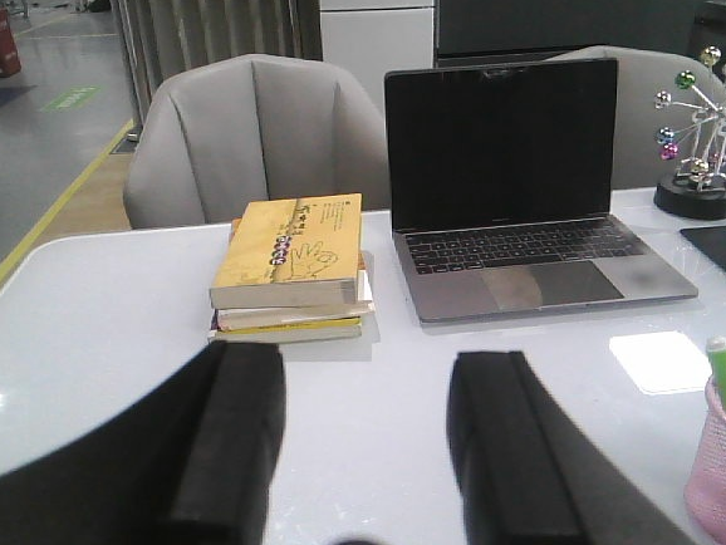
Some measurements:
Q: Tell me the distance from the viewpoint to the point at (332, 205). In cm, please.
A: 75.6 centimetres
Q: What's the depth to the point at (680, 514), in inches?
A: 17.2 inches
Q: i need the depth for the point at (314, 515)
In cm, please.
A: 44.7 centimetres
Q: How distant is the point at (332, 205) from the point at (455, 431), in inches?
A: 26.0 inches
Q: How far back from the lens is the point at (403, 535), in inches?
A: 17.0 inches
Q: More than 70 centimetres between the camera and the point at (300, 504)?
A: no
